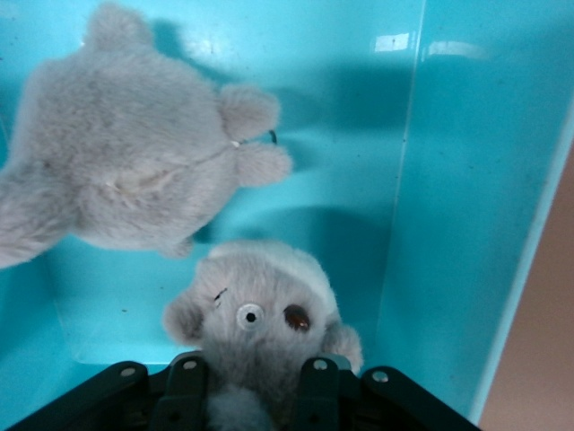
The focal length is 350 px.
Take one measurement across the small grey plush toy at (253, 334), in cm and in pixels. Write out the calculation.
Real size ≈ 5.6 cm
Edges: (206, 360), (332, 293)
Size in the image = √((332 − 206)² + (360 − 293)²) = 143 px
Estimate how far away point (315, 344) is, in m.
0.123
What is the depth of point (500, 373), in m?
0.265
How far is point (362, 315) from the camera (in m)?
0.239
